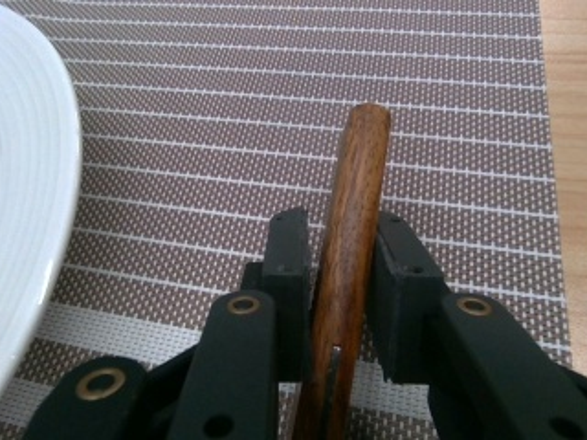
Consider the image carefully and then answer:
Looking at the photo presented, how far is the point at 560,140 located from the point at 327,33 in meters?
0.10

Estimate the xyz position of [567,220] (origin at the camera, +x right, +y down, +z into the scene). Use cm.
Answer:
(8.3, 0.0, 11.8)

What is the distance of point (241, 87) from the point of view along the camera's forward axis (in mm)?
158

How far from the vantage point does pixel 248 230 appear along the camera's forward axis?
129mm

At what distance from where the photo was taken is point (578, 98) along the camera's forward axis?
13.7 centimetres

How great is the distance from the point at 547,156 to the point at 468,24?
0.221 ft

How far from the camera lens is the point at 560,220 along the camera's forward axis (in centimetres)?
11.8

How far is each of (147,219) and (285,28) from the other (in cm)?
10.0

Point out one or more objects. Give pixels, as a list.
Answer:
- wooden utensil handle [351,228]

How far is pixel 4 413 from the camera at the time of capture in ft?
0.37

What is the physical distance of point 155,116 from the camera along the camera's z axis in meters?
0.16

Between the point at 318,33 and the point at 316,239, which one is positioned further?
the point at 318,33

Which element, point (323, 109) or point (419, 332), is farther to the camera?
point (323, 109)

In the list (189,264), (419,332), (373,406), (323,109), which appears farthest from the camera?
(323,109)

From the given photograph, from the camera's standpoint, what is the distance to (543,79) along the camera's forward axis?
142 mm

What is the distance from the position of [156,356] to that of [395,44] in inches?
5.61

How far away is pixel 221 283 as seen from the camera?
0.12 metres

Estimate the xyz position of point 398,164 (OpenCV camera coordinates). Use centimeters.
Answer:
(3.5, -1.9, 13.3)
